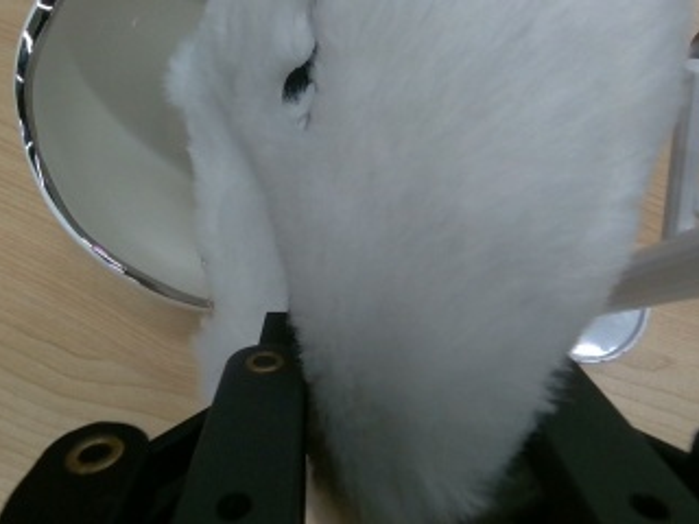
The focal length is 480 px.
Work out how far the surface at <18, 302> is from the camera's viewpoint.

About 21.9cm

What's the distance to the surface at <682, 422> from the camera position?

About 21.2cm

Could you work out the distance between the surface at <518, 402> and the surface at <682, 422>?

About 19.8cm

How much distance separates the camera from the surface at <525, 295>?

About 6.3cm

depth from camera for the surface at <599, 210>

About 6.0cm

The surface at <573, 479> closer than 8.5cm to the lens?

Yes

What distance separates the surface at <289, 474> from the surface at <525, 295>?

About 3.7cm

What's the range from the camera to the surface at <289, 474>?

About 5.5cm

